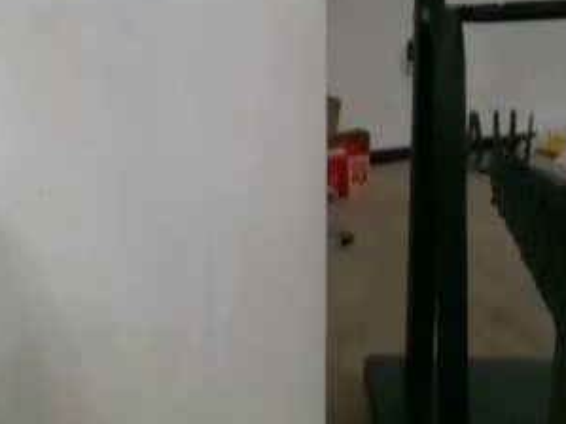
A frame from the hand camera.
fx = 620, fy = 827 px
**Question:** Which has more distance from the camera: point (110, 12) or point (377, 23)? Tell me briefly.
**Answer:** Looks like point (377, 23).

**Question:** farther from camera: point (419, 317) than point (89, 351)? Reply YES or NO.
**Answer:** YES

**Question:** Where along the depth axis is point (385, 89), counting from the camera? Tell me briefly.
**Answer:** I'd estimate 113.8 inches.

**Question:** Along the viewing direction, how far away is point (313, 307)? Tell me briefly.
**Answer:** Roughly 24.2 inches.

